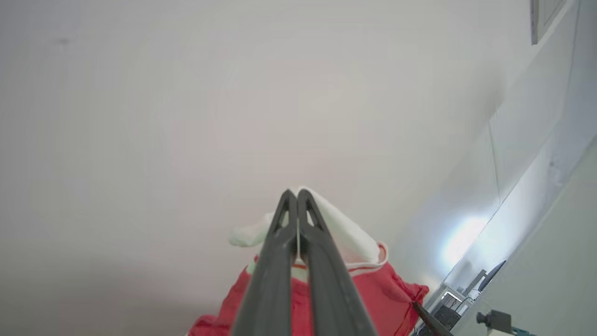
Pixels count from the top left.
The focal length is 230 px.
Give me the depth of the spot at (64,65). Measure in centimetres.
19.0 cm.

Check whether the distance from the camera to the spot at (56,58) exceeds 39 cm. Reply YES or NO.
NO.

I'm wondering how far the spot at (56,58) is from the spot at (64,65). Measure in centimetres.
0.8 cm.

